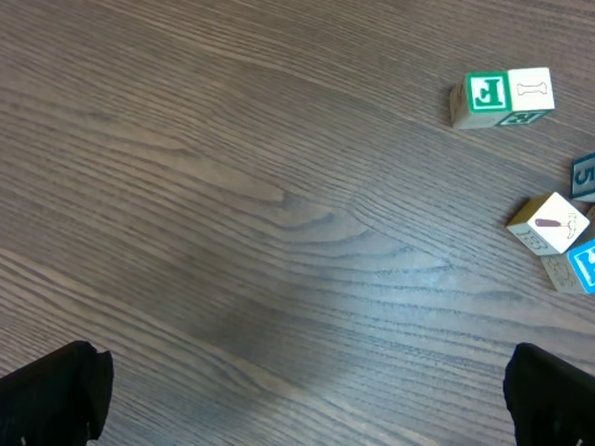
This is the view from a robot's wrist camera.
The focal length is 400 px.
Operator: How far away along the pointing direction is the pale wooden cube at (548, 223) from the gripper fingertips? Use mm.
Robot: 168
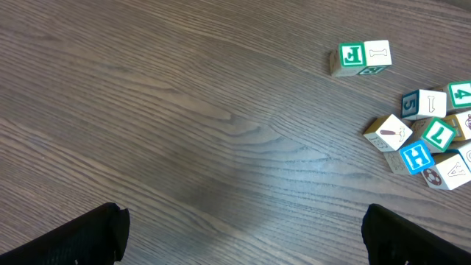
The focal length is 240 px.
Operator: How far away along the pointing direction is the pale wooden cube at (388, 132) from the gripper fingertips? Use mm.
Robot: 168
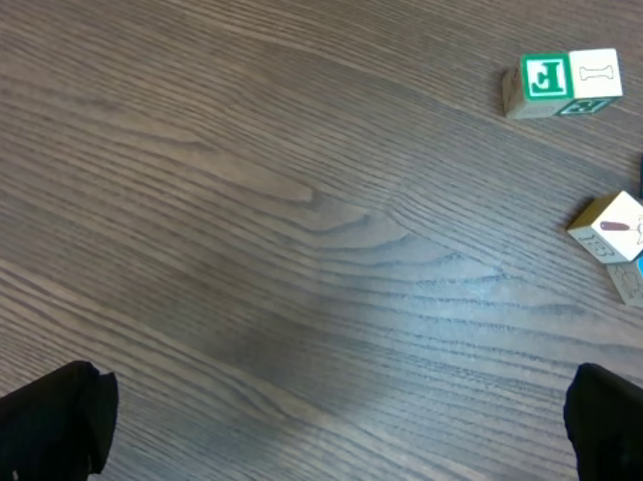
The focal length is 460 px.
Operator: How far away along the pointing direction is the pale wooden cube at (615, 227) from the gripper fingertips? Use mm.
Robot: 168
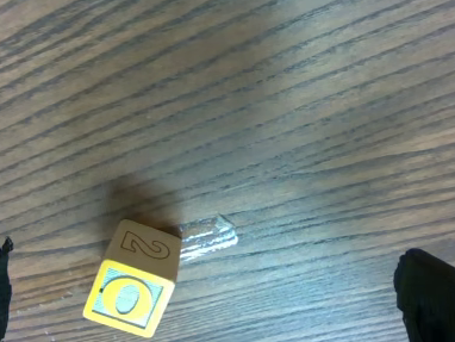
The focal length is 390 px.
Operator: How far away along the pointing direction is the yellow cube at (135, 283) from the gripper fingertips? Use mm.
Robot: 38
